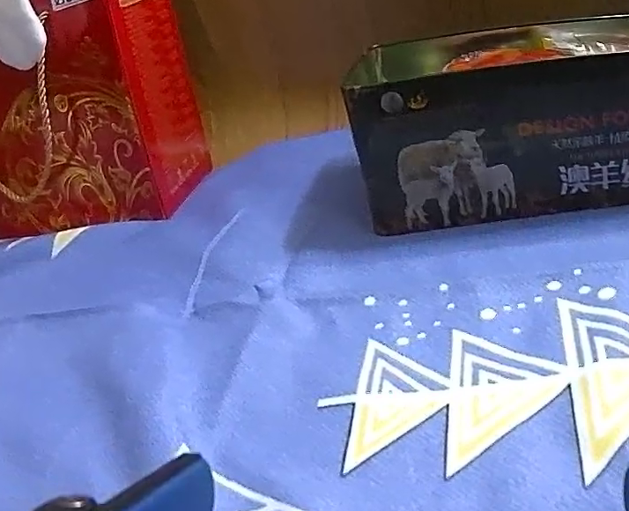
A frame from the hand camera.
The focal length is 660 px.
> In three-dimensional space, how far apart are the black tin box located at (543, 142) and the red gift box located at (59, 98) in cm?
32.8
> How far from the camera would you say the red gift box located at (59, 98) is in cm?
43.6
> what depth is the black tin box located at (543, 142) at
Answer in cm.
31.2
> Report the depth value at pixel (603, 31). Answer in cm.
39.0
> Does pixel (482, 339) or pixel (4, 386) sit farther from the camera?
pixel (4, 386)
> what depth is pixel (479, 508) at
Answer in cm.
18.6
